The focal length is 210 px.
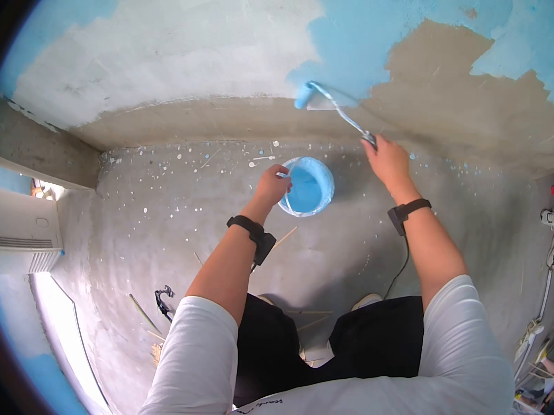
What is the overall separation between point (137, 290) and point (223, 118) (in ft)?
2.721

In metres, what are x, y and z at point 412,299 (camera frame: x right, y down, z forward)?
(0.308, 0.222, 0.390)

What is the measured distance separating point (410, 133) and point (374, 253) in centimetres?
44.4

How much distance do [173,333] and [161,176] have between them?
2.465ft

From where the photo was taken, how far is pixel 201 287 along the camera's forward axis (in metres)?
0.279

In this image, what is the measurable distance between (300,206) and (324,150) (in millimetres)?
228

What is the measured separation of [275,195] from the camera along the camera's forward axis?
45.3 centimetres

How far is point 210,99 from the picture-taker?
50.2cm

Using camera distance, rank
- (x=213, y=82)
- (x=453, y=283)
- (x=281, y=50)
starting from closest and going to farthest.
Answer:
(x=453, y=283) < (x=281, y=50) < (x=213, y=82)

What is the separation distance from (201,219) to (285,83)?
57.3 cm

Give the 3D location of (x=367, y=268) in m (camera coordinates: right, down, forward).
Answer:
(0.319, 0.224, 0.696)

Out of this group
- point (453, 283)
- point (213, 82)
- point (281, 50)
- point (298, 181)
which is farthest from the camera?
point (298, 181)

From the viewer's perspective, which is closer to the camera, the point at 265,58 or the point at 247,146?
the point at 265,58

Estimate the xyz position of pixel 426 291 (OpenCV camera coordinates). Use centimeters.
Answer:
(25.7, 15.4, 28.6)

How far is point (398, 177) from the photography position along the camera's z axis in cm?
40.2

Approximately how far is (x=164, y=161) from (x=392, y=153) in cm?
86.0

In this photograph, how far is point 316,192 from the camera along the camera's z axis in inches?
28.27

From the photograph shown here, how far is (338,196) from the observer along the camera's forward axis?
0.758 metres

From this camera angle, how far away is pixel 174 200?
0.802m

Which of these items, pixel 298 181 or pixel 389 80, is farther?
pixel 298 181

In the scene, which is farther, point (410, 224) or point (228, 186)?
point (228, 186)

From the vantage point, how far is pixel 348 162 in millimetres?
745

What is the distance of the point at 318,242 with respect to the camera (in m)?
0.725
